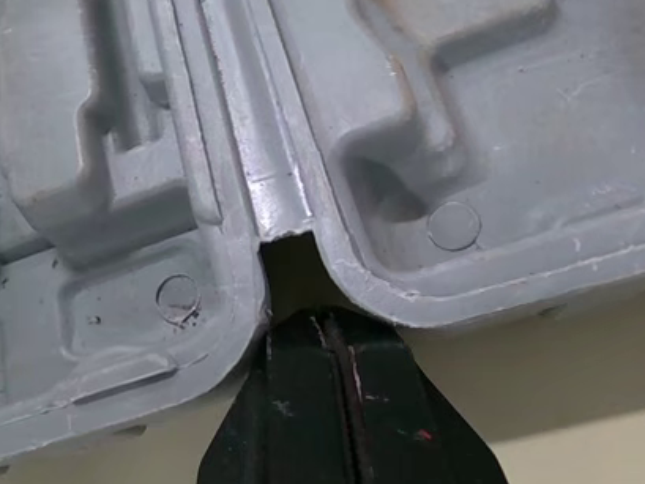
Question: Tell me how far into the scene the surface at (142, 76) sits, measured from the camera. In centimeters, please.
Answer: 10.6 centimeters

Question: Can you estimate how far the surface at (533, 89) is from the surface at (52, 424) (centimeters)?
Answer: 8.9 centimeters

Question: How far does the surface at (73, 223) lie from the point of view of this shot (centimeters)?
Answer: 10.2 centimeters

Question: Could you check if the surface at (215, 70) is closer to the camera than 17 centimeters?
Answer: yes

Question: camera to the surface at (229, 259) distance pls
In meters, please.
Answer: 0.085 meters

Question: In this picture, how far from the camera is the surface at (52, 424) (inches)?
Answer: 3.2 inches

